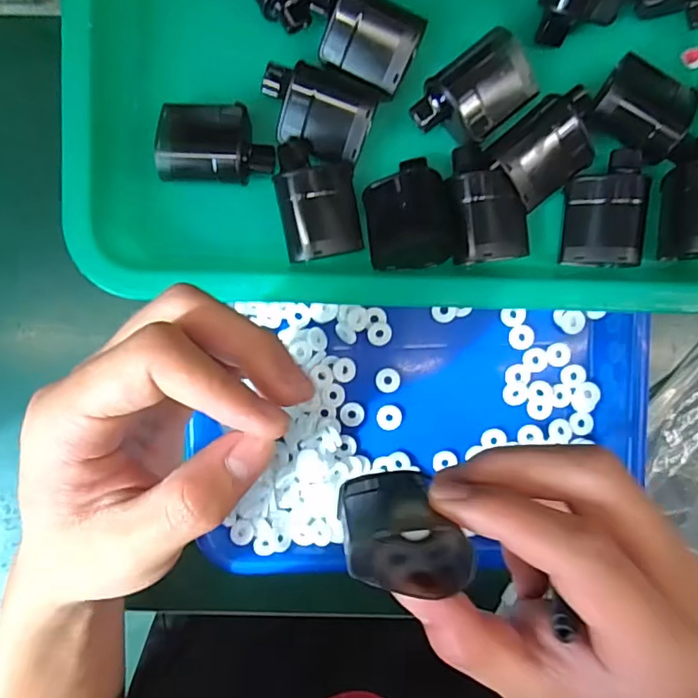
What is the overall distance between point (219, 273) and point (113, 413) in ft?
0.49

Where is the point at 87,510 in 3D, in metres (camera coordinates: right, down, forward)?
(-0.079, 0.049, 0.161)

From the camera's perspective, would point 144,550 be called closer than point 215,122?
Yes

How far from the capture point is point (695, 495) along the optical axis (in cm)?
31.8

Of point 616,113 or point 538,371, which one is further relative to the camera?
point 538,371

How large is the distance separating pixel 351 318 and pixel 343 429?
0.06 m

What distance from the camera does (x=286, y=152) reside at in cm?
26.8

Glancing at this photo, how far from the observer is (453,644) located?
165 millimetres

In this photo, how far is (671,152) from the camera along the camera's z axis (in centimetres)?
26.7

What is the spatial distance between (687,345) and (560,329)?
77 mm

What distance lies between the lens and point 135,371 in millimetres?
150

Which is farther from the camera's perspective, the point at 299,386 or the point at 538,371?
the point at 538,371

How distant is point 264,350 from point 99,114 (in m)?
0.17

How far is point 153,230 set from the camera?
0.27 meters

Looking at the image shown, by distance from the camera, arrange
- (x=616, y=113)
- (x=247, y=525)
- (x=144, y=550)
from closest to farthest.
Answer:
(x=144, y=550) → (x=616, y=113) → (x=247, y=525)

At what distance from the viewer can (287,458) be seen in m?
0.31

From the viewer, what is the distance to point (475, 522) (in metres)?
0.16

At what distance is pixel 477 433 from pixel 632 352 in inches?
3.66

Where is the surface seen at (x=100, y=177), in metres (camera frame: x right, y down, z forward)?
(-0.117, -0.080, 0.257)

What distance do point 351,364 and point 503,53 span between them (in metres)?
0.17

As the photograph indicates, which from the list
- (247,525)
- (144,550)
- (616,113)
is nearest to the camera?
(144,550)

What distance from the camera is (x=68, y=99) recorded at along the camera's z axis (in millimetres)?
252

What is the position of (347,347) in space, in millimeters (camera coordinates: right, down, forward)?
(-1, 0, 310)
